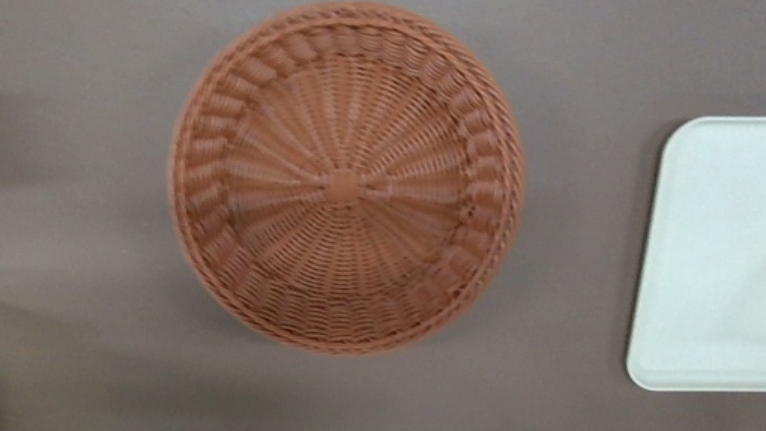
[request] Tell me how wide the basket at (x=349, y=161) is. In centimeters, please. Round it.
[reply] 29
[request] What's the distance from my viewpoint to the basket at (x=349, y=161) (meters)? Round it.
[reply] 0.52
